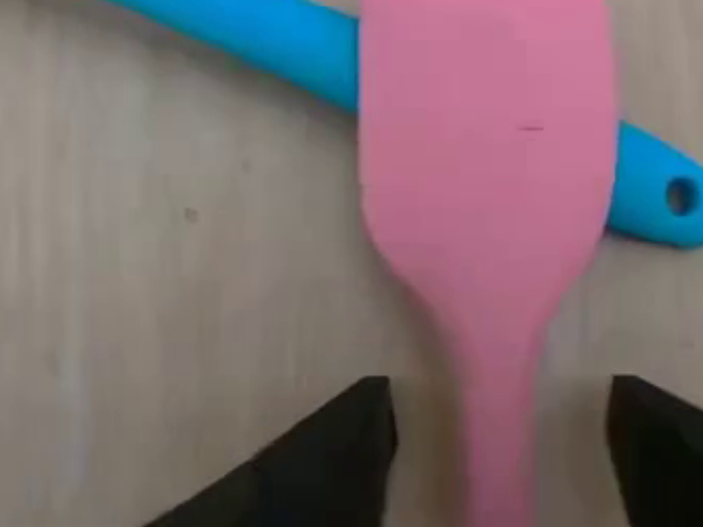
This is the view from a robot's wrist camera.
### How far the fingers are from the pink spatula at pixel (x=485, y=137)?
around 45mm

